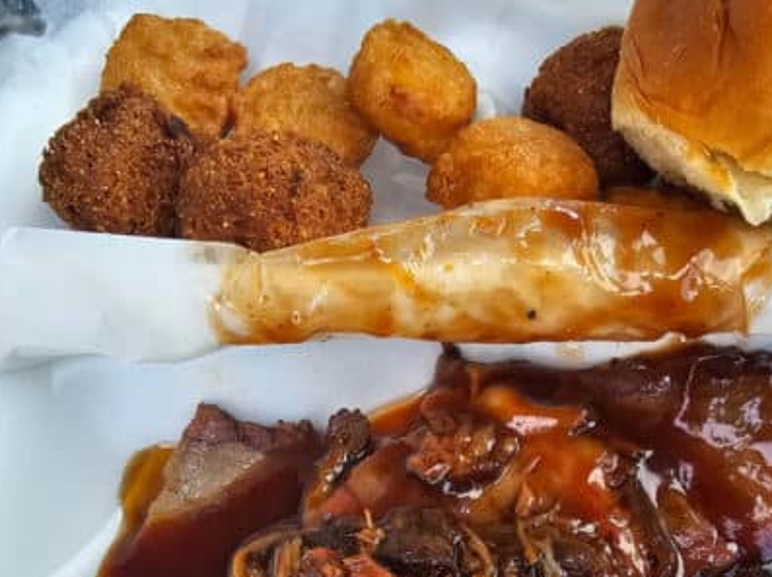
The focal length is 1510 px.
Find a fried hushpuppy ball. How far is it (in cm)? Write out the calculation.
Position in the image: (269, 193)
Opposite edges: (177, 193), (370, 193)
Apparent size = 370 - 177 = 193 px
Actual size: about 4.0 cm
Depth = focal length * actual size / apparent size = 1510 * 4.0 / 193 = 31.3 cm
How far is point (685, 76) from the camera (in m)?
0.29
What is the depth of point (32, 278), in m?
0.30
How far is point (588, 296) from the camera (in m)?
0.30
